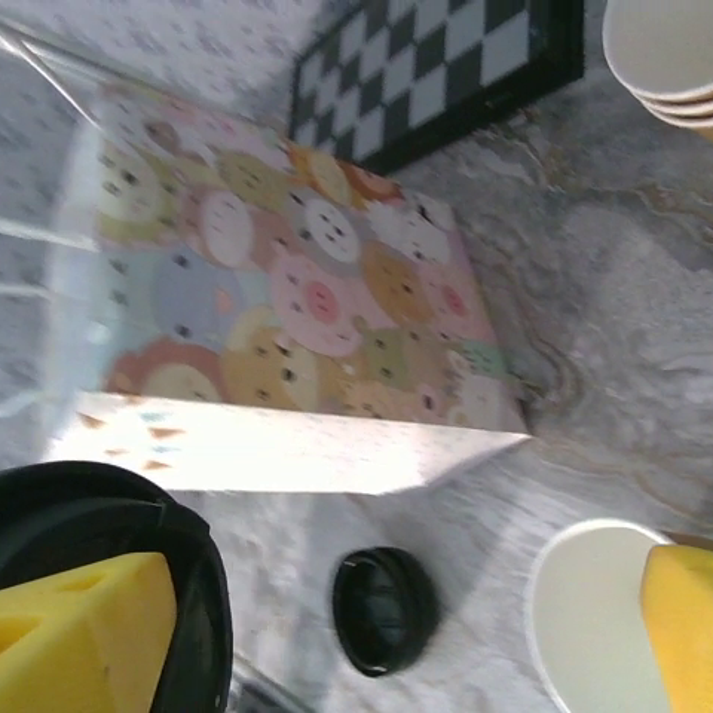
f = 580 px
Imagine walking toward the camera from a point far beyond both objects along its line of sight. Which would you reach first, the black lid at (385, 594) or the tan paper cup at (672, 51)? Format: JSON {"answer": "the black lid"}
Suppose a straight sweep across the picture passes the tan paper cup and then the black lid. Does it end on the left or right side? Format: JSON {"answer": "left"}
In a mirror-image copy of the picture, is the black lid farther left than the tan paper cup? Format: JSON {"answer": "no"}
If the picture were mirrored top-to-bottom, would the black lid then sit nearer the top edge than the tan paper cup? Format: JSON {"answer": "yes"}
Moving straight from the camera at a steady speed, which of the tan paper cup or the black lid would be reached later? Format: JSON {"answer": "the black lid"}
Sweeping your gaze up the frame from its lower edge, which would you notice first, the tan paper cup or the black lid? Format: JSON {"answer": "the black lid"}
